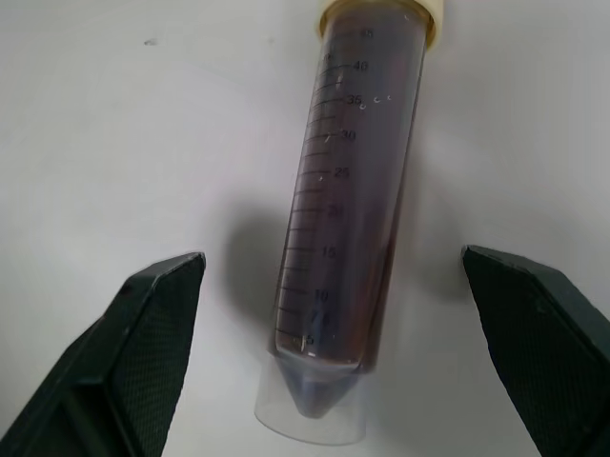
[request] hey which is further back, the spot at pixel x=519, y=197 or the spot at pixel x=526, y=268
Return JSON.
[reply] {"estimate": "spot at pixel x=519, y=197"}
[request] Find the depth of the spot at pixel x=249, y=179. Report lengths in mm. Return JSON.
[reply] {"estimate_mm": 125}
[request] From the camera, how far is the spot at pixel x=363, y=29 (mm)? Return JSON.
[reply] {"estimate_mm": 94}
